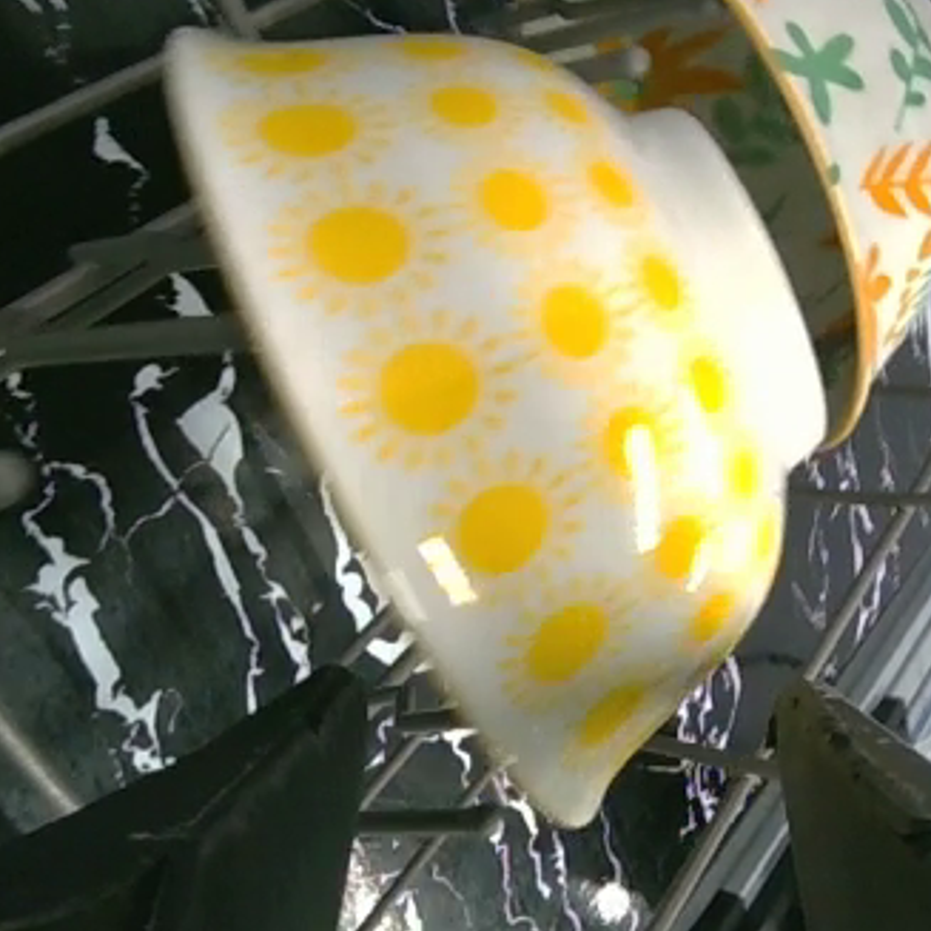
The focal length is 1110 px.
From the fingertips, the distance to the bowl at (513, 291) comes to 0.058 m.
